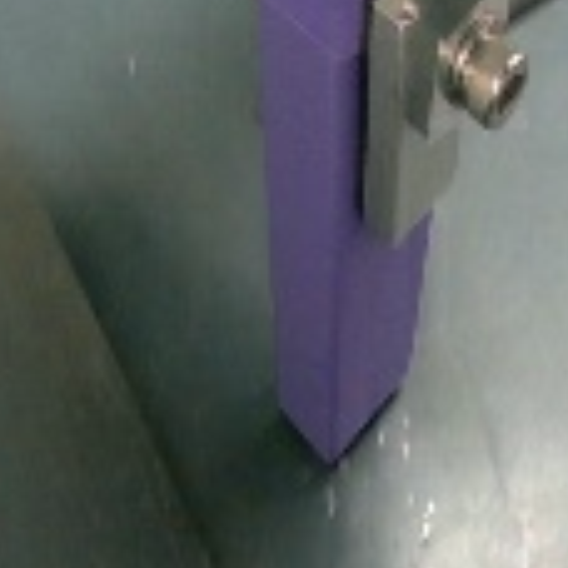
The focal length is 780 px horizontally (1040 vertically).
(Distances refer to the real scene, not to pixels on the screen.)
- Distance, the spot at column 276, row 166 to the spot at column 221, row 321? A rough figure will do.
- 8 cm
- What distance separates the spot at column 32, row 346 from the camera? A rough figure will do.
- 19 cm
- Going by depth from the camera, is the spot at column 221, row 321 the nearer one relative to the spot at column 386, row 226? Answer yes or no.
- no
- Report the depth value at the spot at column 406, row 306. A rough figure will do.
- 19 cm
- Camera-wise, the spot at column 206, row 291 or the spot at column 276, row 166, which is closer?
- the spot at column 276, row 166
- How far away does the spot at column 156, row 525 sit from the point where this was shot? A rough figure will do.
- 18 cm
- Could you tell me how far apart the spot at column 386, row 226 and the spot at column 206, row 291 really are? A rough figure will do.
- 9 cm
